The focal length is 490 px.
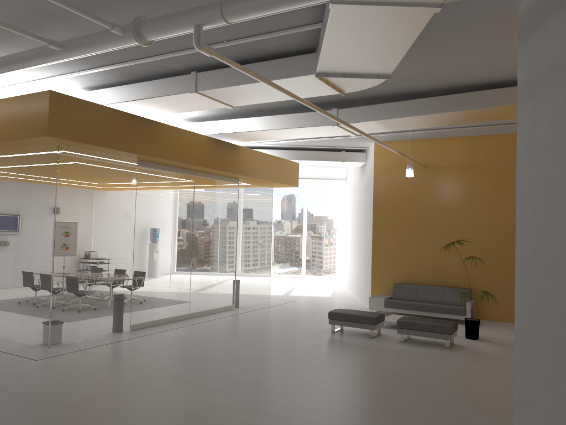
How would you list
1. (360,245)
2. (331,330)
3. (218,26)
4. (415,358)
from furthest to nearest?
(360,245) > (331,330) > (415,358) > (218,26)

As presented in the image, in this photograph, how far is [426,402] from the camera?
5.85 m

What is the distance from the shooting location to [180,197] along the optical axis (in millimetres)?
10556

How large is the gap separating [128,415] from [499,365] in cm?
561

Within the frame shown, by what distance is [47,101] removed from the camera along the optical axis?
24.0 ft

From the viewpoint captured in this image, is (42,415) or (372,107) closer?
(42,415)

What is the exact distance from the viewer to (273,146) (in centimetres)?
1465

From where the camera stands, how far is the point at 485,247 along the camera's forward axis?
39.0 ft

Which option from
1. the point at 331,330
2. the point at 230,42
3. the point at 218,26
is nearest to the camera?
the point at 218,26

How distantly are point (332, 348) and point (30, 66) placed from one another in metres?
6.22

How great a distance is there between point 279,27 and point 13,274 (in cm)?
612

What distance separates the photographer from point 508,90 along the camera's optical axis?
7.77 m

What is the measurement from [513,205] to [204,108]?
301 inches

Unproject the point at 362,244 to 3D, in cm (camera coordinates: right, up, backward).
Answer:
(240, -96, -1475)

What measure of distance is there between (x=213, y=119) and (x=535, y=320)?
823 centimetres

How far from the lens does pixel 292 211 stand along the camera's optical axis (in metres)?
21.4

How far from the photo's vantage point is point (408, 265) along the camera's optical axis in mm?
12786

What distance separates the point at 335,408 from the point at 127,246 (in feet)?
17.5

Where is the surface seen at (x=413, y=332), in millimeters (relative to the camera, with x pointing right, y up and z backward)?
(2392, -2209, -9008)

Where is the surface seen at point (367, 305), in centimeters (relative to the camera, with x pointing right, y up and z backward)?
(236, -259, -1363)

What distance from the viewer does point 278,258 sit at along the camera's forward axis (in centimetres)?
2133

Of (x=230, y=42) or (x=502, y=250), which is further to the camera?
(x=502, y=250)

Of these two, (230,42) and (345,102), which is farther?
(345,102)
